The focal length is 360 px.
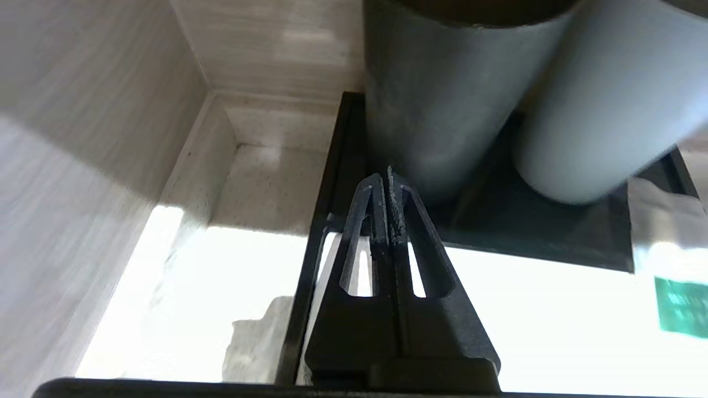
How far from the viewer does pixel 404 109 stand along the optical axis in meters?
0.14

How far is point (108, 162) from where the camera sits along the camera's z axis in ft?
0.59

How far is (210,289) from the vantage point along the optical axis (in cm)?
24.2

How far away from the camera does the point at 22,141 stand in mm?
135

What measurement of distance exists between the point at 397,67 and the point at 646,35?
0.09 meters

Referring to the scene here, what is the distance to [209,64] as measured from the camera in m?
0.26

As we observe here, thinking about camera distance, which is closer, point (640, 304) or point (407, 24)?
point (407, 24)

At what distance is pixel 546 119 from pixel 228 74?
0.21 m

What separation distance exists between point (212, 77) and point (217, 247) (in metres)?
0.13

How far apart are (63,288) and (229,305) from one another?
0.312ft

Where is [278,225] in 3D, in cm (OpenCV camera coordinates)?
(-5.6, 1.6, 26.8)

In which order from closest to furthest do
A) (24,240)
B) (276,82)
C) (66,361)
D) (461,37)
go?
(461,37), (24,240), (66,361), (276,82)

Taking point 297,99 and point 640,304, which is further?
point 297,99

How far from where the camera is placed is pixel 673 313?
16.0cm

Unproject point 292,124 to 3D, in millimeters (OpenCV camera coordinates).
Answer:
(-48, -62, 282)

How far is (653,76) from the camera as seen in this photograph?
0.425 ft

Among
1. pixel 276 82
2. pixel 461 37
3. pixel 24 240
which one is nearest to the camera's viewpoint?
pixel 461 37

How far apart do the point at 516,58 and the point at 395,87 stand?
0.04m

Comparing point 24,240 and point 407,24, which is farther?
point 24,240

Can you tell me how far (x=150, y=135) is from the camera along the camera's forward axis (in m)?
0.21

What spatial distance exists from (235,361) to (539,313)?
0.17 m

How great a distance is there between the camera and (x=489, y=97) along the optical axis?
0.13 m

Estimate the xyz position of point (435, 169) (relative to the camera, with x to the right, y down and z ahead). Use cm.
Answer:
(3.8, -1.6, 16.9)
